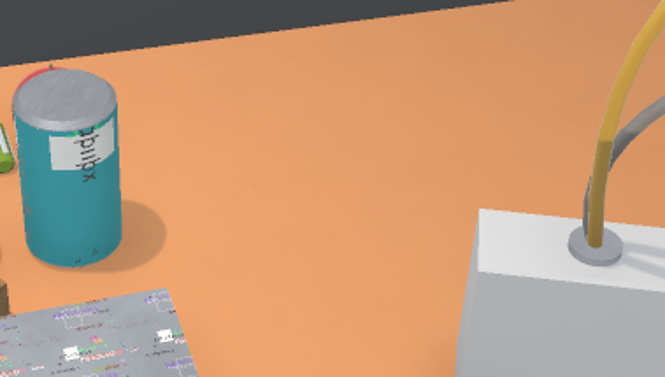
<question>Which is farther out, the spot at (183, 16) or the spot at (44, 253)?</question>
<answer>The spot at (183, 16)</answer>
<question>What distance is the can at (69, 167) from the camera at? A rough figure will do.</question>
<answer>86 cm</answer>
<question>Ranking the spot at (95, 78) and the spot at (165, 20) by distance from the camera, which comes out farther?</question>
<answer>The spot at (165, 20)</answer>
<question>Find the depth of the spot at (423, 18). A rough figure will do.</question>
<answer>119 cm</answer>
<question>How far is the can at (69, 167) from the spot at (44, 253)? A rough figure will do.</question>
<answer>8 cm</answer>
<question>Does the spot at (25, 165) lie beyond 40 cm of the camera? (yes/no)</question>
<answer>Yes</answer>
